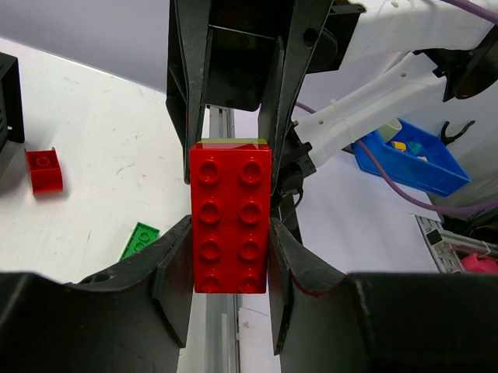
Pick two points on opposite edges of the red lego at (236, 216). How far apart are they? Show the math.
Actual span ~ 3.1 cm
Opposite edges: (192, 216), (268, 216)
Apparent span = 268 - 192 = 76 px
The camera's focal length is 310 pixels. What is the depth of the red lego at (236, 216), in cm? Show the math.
Distance from the camera = focal length * actual span / apparent span = 310 * 3.1 / 76 = 12.6 cm
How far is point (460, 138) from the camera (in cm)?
97.7
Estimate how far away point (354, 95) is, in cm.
42.2
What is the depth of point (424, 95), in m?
0.393
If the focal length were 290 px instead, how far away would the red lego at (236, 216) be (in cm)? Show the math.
Distance from the camera = focal length * actual span / apparent span = 290 * 3.1 / 76 = 11.8 cm
